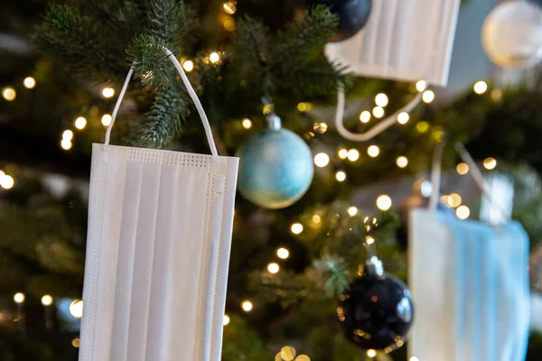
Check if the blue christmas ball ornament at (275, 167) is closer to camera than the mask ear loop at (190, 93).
no
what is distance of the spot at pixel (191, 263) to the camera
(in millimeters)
448 millimeters
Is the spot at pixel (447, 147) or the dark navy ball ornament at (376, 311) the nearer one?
the dark navy ball ornament at (376, 311)
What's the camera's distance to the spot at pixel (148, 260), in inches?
17.8 inches
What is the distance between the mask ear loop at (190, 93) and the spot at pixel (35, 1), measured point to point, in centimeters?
28.0 centimeters
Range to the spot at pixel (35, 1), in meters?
0.645 meters
